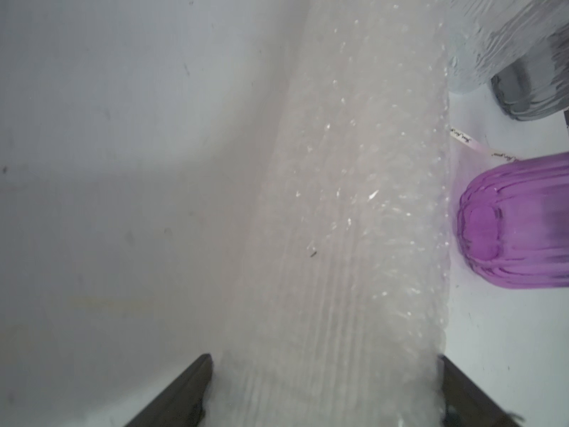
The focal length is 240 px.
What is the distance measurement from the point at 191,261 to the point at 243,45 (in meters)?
0.120

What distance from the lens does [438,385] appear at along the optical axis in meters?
0.075

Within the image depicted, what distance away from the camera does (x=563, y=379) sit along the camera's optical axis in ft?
0.840

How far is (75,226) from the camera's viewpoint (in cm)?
10.8

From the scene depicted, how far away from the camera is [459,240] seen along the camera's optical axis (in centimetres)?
20.9

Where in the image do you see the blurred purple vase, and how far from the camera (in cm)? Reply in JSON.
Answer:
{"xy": [539, 229], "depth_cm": 16.5}

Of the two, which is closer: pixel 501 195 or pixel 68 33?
pixel 68 33

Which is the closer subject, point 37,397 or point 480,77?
point 37,397

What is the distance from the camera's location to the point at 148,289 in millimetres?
115

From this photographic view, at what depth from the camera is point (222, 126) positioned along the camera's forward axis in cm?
13.7

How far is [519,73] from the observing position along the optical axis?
0.243m

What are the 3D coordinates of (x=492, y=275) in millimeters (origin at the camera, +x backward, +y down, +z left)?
(-193, 50, -181)

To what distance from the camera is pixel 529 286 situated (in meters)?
0.177

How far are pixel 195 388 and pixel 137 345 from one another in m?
0.051

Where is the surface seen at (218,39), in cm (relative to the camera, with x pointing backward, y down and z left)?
(-14.2, -9.3, 3.7)

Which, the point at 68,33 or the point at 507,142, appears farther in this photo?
the point at 507,142

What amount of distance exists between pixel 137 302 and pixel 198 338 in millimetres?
33

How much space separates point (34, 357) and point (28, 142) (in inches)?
3.15
